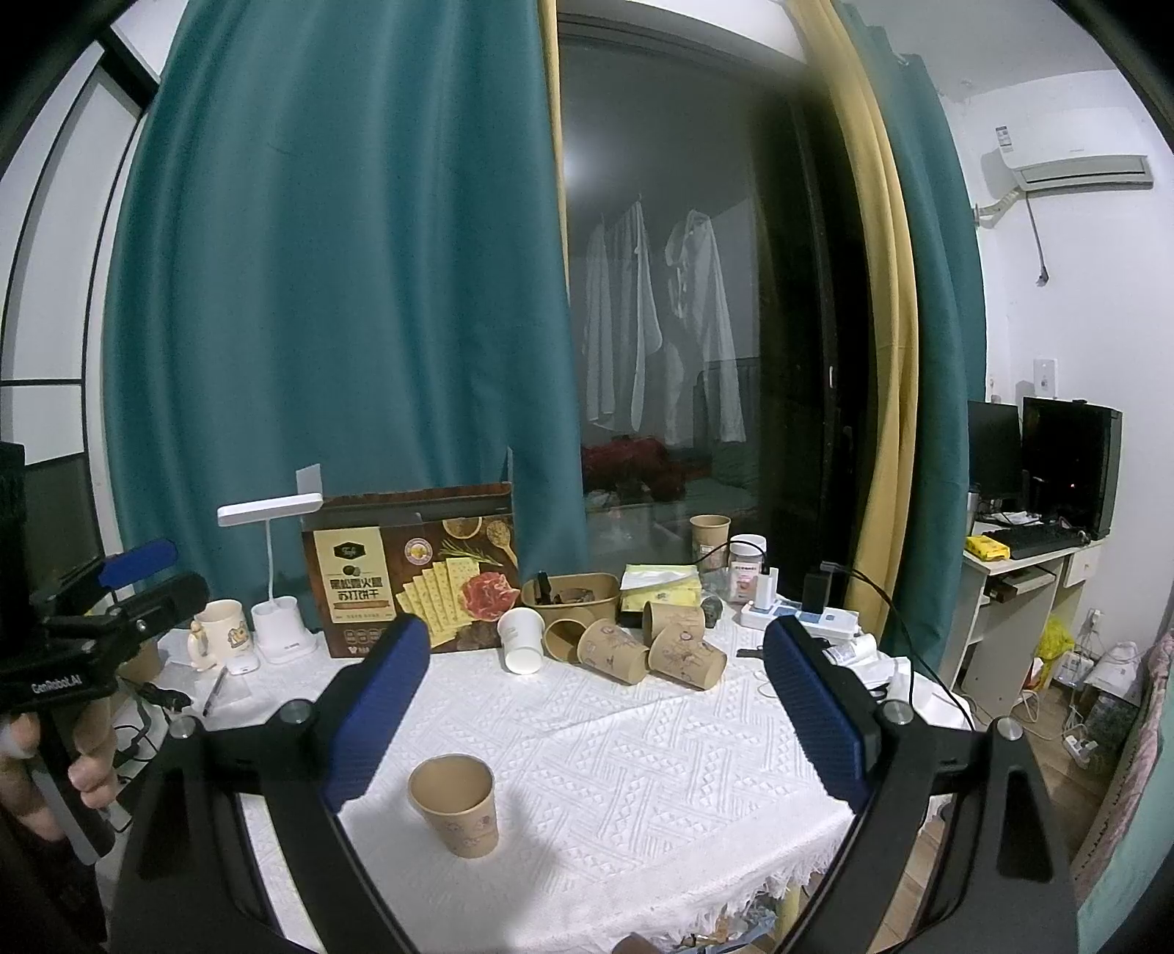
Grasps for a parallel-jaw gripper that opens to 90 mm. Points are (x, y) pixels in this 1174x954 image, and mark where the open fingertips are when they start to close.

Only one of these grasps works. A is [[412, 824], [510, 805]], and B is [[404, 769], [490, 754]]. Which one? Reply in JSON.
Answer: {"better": "A", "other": "misses"}

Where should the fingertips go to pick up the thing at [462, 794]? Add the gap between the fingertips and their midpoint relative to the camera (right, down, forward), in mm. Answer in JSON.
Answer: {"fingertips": [[409, 812], [505, 788]], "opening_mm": 90, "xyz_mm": [-116, 268, 309]}

